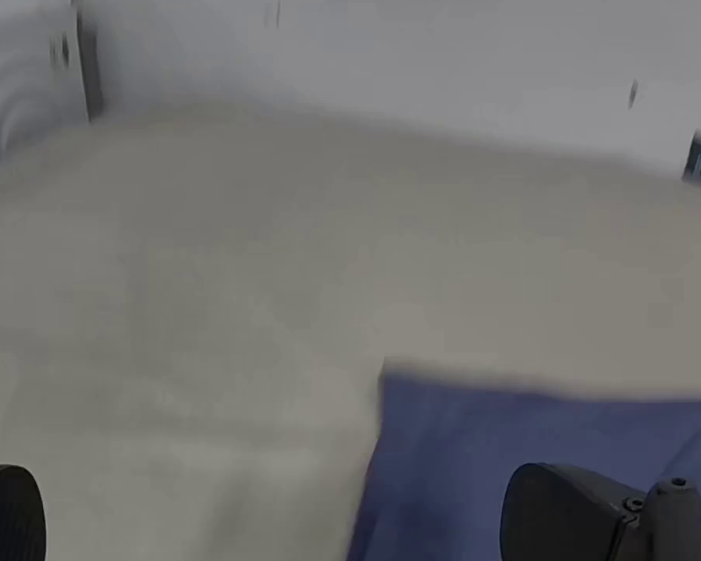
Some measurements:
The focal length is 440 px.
**Question:** Tell me the distance from the camera to pixel 451,401. Reply in plain English.
**Answer:** It's about 0.380 m away.

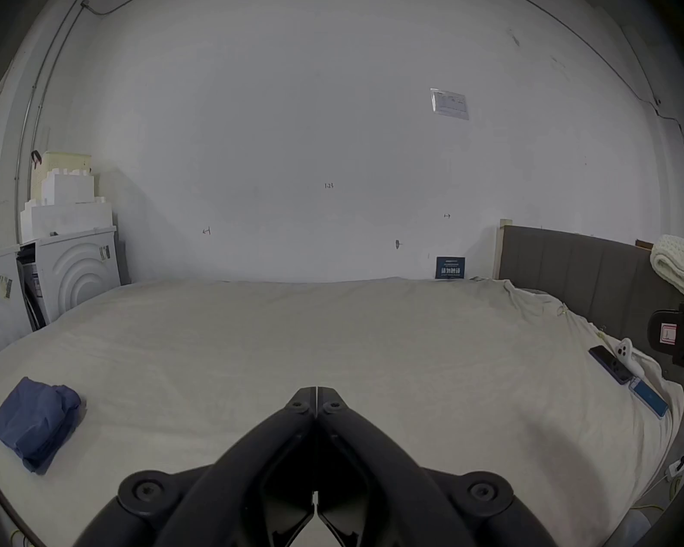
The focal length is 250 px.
**Question:** Tell me the distance from the camera to pixel 257,207. Reply in plain English.
**Answer:** It's about 1.126 m away.

